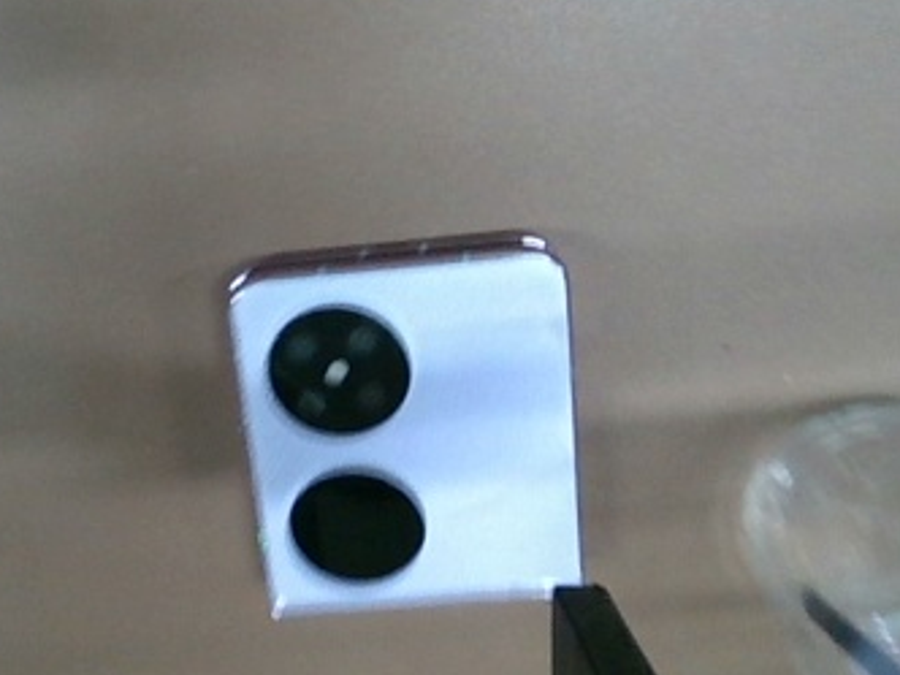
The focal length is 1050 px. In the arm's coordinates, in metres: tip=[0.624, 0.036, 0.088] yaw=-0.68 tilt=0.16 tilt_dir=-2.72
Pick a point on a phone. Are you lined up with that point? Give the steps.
Phone: pixel (399, 367)
Spot straight below the gripper: (289, 381)
Gap right in the image ≈ 0.026 m
Gap up in the image ≈ 0.003 m
Image right, in the arm's axes = (cos(yaw), sin(yaw)) = (cos(-0.68), sin(-0.68)) = (0.778, -0.629)
Image up, in the arm's axes = (-sin(yaw), cos(yaw)) = (0.629, 0.778)
Move = gap right · image right + gap up · image up = 0.026 · (0.778, -0.629) + 0.003 · (0.629, 0.778) = (0.022, -0.014) m
New position = tip + move = (0.624, 0.036) + (0.022, -0.014) = (0.646, 0.022) m
Distance to move = √(0.022² + (-0.014)²) = 0.026 m
Lined up (within 0.02 m)? 0.026 ≥ 0.02, so no
